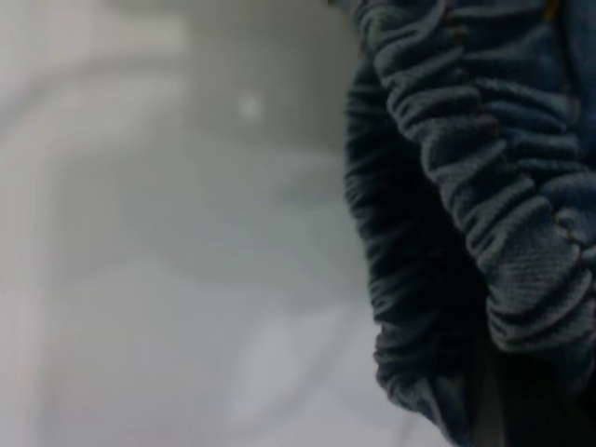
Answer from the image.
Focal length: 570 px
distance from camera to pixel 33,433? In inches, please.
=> 11 inches
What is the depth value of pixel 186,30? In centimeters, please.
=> 25 centimeters
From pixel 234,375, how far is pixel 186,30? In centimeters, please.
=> 17 centimeters
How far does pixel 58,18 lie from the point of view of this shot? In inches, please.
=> 10 inches
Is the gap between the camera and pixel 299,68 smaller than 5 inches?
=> no
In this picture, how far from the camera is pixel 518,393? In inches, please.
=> 4 inches
